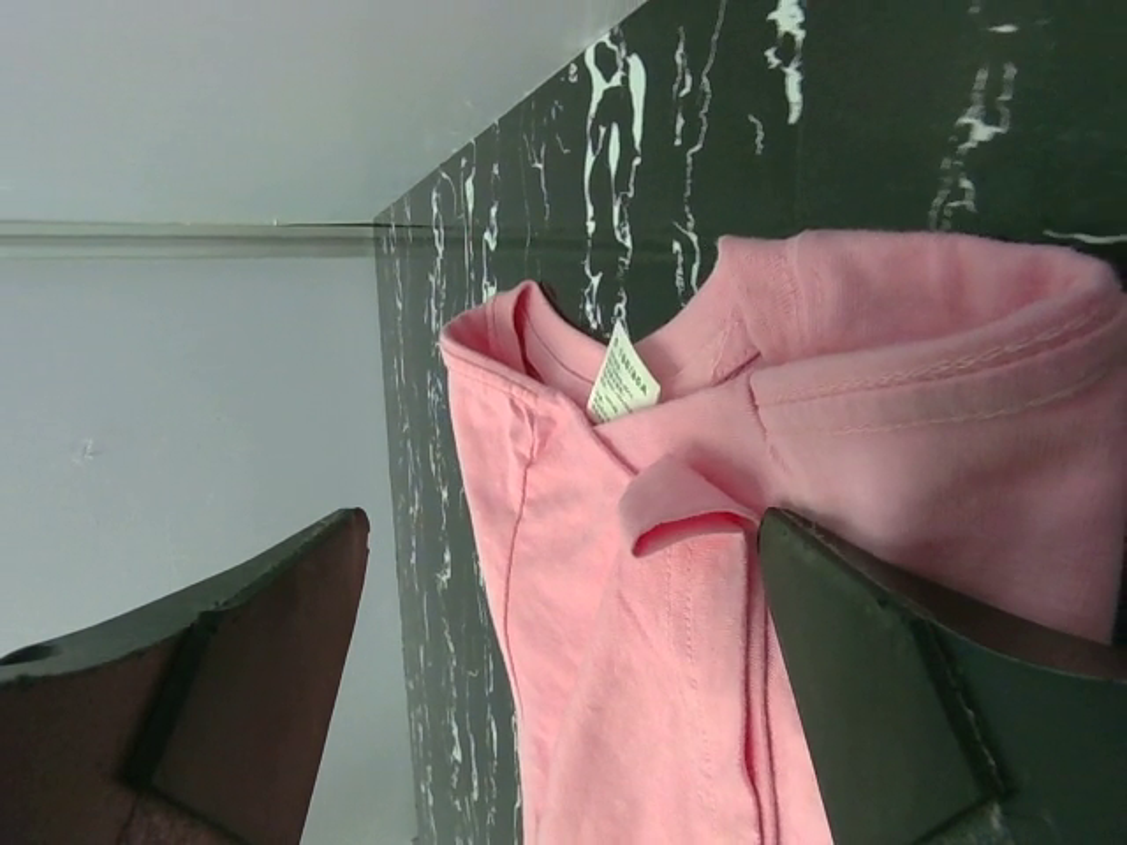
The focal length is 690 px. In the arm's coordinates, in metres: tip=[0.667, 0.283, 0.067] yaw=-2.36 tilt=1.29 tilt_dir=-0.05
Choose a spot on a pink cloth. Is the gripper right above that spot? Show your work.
Pink cloth: at (918, 391)
Where the gripper would land: (648, 511)
Gap right in the image ≈ 0.062 m
Gap up in the image ≈ 0.029 m
Image right, in the arm's axes = (cos(yaw), sin(yaw)) = (cos(-2.36), sin(-2.36)) = (-0.710, -0.704)
Image up, in the arm's axes = (-sin(yaw), cos(yaw)) = (0.704, -0.710)
Move = gap right × image right + gap up × image up = 0.062 × (-0.710, -0.704) + 0.029 × (0.704, -0.710) = (-0.024, -0.064) m
Target = tip + move = (0.667, 0.283) + (-0.024, -0.064) = (0.643, 0.219) m
Distance to move = √((-0.024)² + (-0.064)²) = 0.068 m
Lined up (within 0.02 m)? 0.068 ≥ 0.02, so no
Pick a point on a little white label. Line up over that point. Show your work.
Little white label: at (624, 388)
Where the gripper would land: (648, 511)
Gap right in the image ≈ -0.037 m
Gap up in the image ≈ 0.028 m
Image right, in the arm's axes = (cos(yaw), sin(yaw)) = (cos(-2.36), sin(-2.36)) = (-0.710, -0.704)
Image up, in the arm's axes = (-sin(yaw), cos(yaw)) = (0.704, -0.710)
Move = gap right × image right + gap up × image up = -0.037 × (-0.710, -0.704) + 0.028 × (0.704, -0.710) = (0.046, 0.006) m
Target = tip + move = (0.667, 0.283) + (0.046, 0.006) = (0.713, 0.289) m
Distance to move = √(0.046² + 0.006²) = 0.046 m
Lined up to begin with (within 0.02 m)? 0.046 ≥ 0.02, so no
